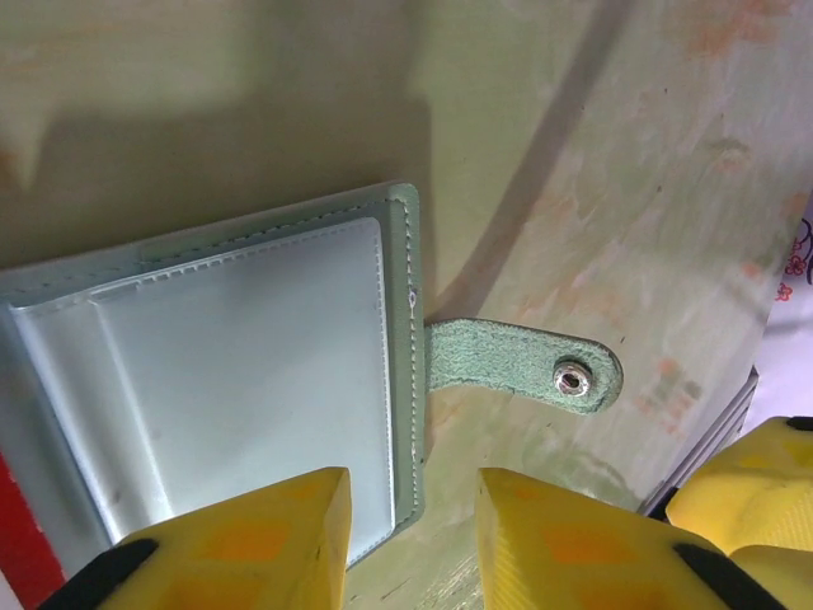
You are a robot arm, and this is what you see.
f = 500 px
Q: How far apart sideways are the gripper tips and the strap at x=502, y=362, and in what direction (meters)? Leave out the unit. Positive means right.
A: +0.024
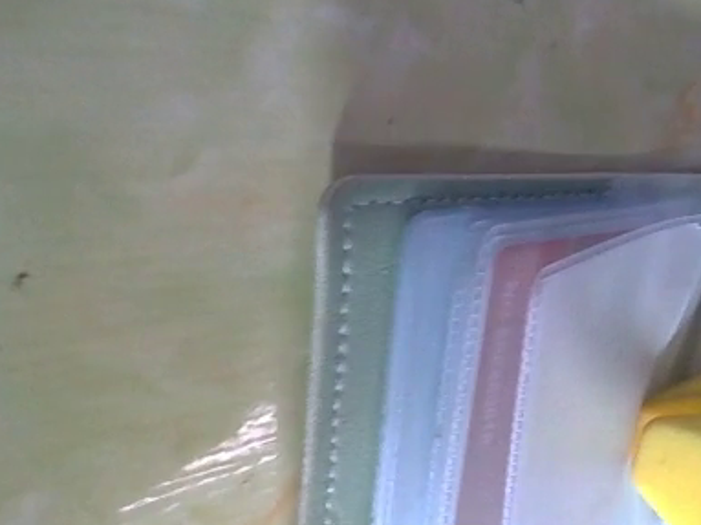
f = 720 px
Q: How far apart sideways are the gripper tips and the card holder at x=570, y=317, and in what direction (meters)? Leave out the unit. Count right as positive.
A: +0.023
